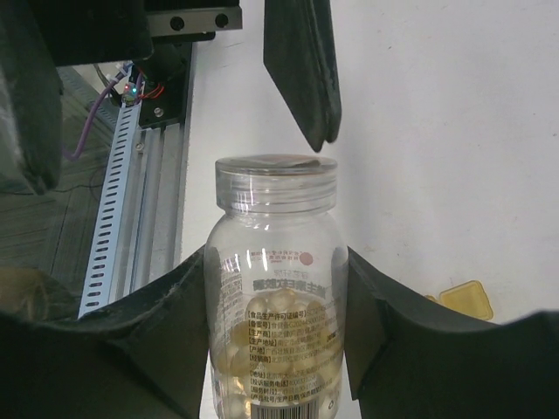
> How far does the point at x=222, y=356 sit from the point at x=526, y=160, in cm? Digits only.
35
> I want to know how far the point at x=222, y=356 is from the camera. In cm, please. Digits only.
11
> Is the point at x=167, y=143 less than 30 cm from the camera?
Nope
